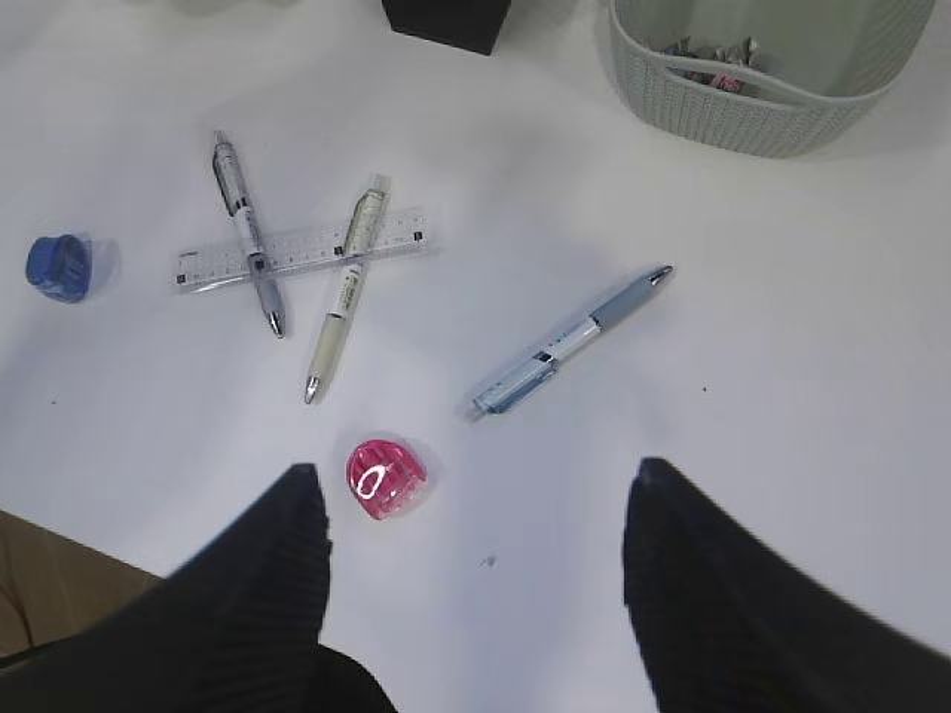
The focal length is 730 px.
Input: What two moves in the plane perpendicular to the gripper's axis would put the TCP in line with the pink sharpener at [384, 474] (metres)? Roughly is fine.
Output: You'd move 0.04 m to the left and 0.17 m down.
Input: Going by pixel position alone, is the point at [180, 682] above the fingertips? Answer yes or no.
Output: No.
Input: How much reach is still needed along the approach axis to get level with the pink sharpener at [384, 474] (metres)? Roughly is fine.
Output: 0.23 m forward.
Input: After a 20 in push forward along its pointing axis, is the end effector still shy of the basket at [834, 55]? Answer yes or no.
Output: no
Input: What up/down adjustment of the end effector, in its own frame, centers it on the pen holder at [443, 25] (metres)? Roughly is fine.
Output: The up/down offset of the pen holder at [443, 25] from the tool axis, in the tool frame, is 0.06 m up.
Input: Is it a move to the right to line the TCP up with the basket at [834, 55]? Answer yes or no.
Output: yes
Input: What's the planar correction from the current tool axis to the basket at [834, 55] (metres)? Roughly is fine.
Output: To center the basket at [834, 55] on the tool axis, the gripper moves 0.23 m to the right and 0.04 m up.
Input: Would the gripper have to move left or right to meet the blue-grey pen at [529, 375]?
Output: Right.
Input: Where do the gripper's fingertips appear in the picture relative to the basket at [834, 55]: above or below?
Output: In the picture, the gripper's fingertips are below the basket at [834, 55].
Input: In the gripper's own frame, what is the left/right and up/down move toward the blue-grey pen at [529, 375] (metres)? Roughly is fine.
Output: In the gripper's own frame, pointing the fingers straight at the blue-grey pen at [529, 375] calls for a shift of 0.04 m to the right and 0.12 m down.
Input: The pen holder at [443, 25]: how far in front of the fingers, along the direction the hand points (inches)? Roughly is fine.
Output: Approx. 16 in.
